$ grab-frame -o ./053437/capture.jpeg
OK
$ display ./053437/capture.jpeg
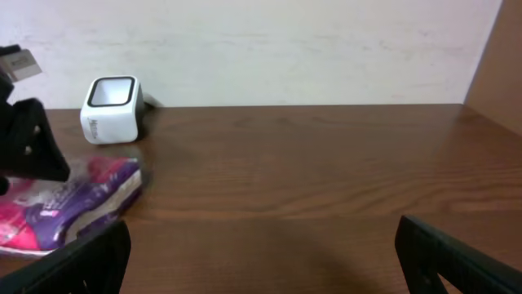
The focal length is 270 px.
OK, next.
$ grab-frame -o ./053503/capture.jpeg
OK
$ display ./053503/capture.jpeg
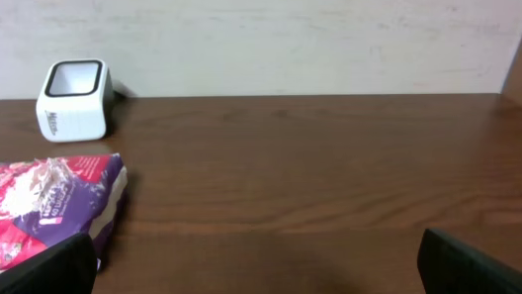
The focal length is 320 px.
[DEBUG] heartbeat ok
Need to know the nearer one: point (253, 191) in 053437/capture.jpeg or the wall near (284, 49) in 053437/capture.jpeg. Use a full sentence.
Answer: Depth-wise, of point (253, 191) in 053437/capture.jpeg and the wall near (284, 49) in 053437/capture.jpeg, the nearer is point (253, 191) in 053437/capture.jpeg.
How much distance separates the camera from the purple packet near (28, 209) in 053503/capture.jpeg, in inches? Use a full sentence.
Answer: Measured from the camera, the purple packet near (28, 209) in 053503/capture.jpeg is 9.8 inches away.
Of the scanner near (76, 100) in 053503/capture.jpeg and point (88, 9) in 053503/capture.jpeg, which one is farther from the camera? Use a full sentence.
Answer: In terms of distance to the camera, between point (88, 9) in 053503/capture.jpeg and the scanner near (76, 100) in 053503/capture.jpeg the larger belongs to point (88, 9) in 053503/capture.jpeg.
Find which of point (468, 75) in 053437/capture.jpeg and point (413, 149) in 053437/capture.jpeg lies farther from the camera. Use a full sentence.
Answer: From the camera's viewpoint, the farther of point (468, 75) in 053437/capture.jpeg and point (413, 149) in 053437/capture.jpeg is point (468, 75) in 053437/capture.jpeg.
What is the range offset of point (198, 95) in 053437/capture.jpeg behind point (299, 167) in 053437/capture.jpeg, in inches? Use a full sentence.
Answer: Point (198, 95) in 053437/capture.jpeg is farther from the camera than point (299, 167) in 053437/capture.jpeg by 7.2 inches.
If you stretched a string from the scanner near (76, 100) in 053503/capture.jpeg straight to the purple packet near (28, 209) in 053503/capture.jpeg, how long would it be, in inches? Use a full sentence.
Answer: A straight line from the scanner near (76, 100) in 053503/capture.jpeg to the purple packet near (28, 209) in 053503/capture.jpeg would be 8.7 inches long.
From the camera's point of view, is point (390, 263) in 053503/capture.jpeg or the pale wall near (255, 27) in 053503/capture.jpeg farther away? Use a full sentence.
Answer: Of the pair the pale wall near (255, 27) in 053503/capture.jpeg and point (390, 263) in 053503/capture.jpeg, the one farther out is the pale wall near (255, 27) in 053503/capture.jpeg.
